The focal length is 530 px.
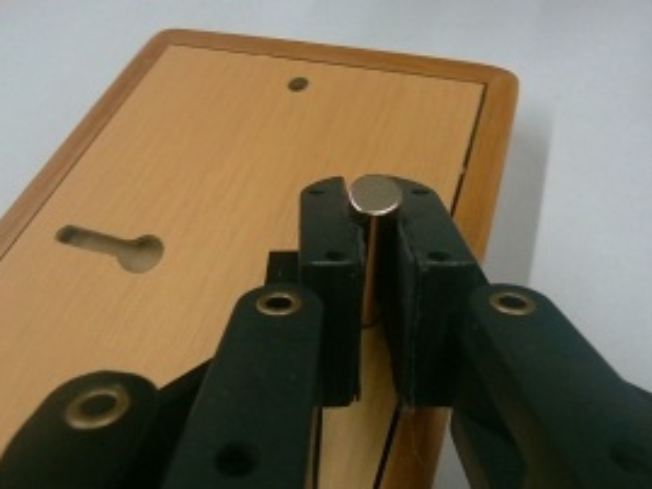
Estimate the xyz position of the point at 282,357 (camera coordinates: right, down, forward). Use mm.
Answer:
(-5, 13, 62)

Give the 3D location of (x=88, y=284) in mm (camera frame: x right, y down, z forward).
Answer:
(-54, 9, 121)

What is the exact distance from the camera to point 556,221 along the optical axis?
0.14 metres

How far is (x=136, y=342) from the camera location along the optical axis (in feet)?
0.36

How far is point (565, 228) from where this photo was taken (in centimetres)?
14.0

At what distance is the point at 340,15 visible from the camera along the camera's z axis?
235mm

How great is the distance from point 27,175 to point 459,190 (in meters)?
0.19

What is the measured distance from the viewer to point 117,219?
0.13m

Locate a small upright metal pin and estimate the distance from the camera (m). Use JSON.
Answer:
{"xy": [374, 190], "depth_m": 0.094}

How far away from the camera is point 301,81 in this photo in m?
0.16

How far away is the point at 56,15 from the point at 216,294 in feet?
1.02

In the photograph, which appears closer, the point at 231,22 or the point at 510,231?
the point at 510,231

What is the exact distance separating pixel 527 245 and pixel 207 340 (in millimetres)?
87

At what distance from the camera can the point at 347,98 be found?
0.15 m

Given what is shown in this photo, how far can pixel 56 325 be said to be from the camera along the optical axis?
0.11 metres

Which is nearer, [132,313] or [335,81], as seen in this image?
[132,313]

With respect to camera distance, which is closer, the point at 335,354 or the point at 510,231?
the point at 335,354

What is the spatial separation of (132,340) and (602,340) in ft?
0.34
